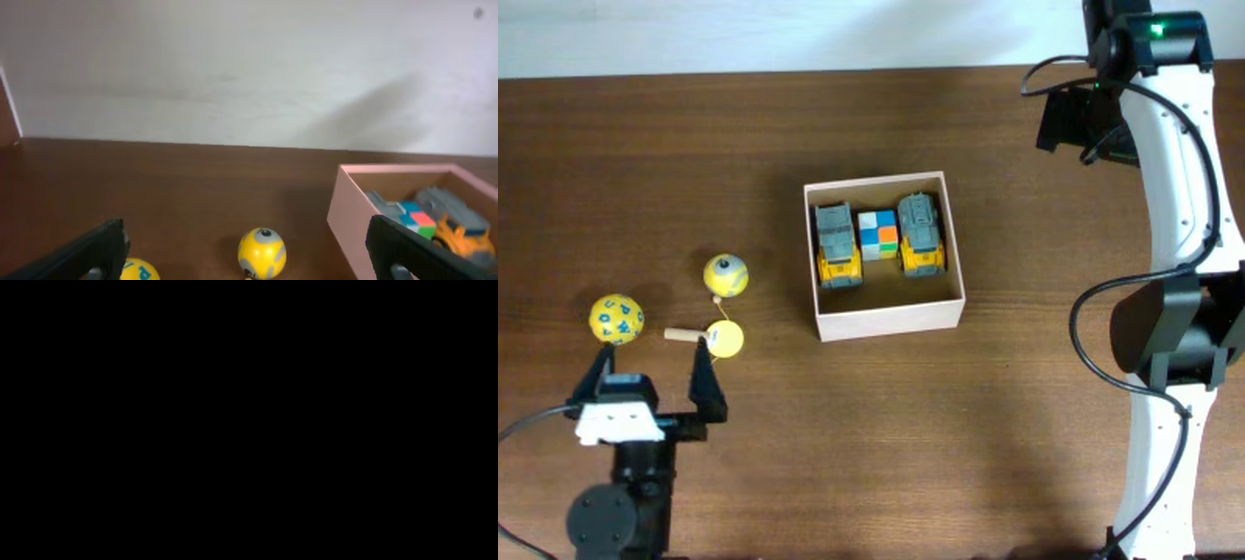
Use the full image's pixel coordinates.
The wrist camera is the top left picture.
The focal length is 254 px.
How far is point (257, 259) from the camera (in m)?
0.28
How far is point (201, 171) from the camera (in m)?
0.53
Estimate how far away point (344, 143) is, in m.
0.65
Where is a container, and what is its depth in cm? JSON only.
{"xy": [354, 214], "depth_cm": 32.4}
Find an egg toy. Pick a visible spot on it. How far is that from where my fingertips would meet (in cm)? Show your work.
Where the fingertips would meet: pixel (247, 230), depth ≈ 9.5 cm
Egg toy: pixel (262, 253), depth ≈ 27.8 cm
Ahead = object depth − fingertip depth = 27.8 − 9.5 = 18.3 cm
Right of the fingertips ≈ 1.5 cm
Down from the fingertips ≈ 9.0 cm
Total distance = √(ahead² + right² + down²) = √(18.3² + 1.5² + 9.0²) = 20.4 cm
